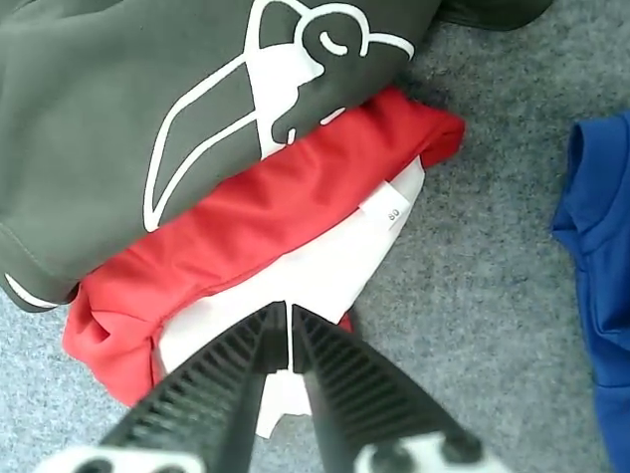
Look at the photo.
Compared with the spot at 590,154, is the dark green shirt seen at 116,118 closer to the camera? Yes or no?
yes

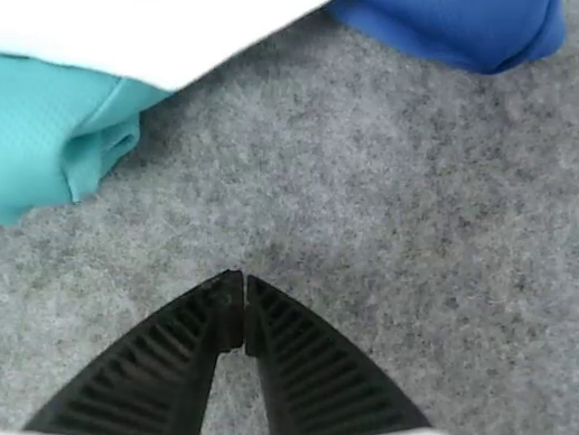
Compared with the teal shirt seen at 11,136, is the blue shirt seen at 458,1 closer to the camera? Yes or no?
no

